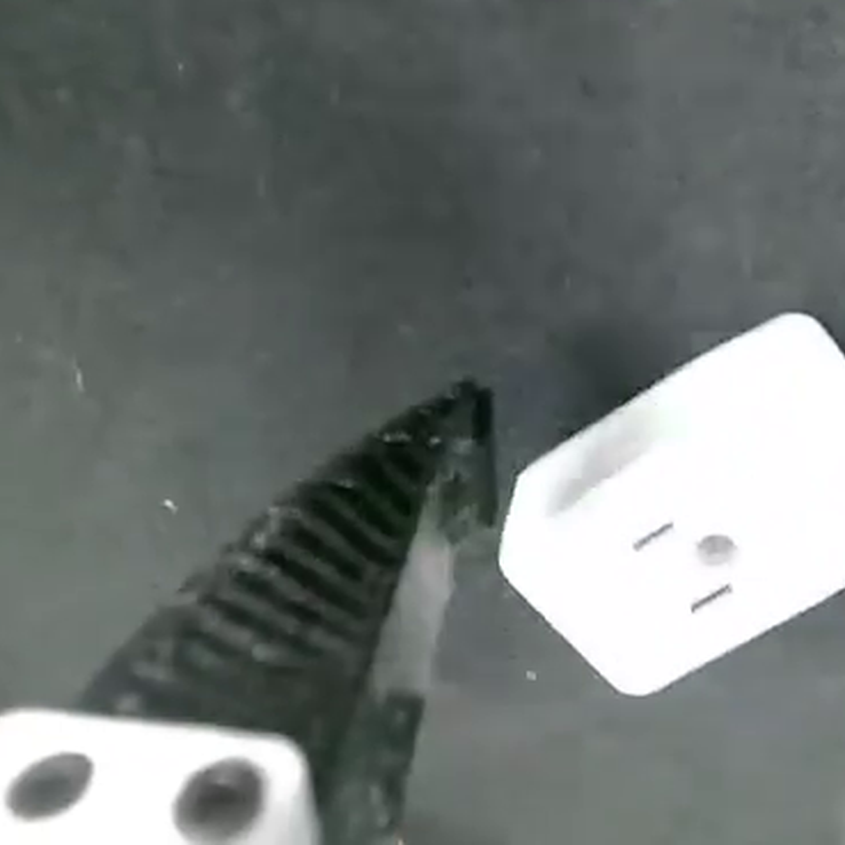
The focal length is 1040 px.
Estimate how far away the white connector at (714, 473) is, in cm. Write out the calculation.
Physical size ~ 3.7 cm
Edge pixels: (658, 386), (801, 609)
Apparent size = sqrt((801 - 658)**2 + (609 - 386)**2) = 265 px
Depth = focal length * physical size / apparent size = 1040 * 3.7 / 265 = 14.5 cm
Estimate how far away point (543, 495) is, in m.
0.14
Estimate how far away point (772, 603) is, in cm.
14.1
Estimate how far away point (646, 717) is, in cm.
17.9
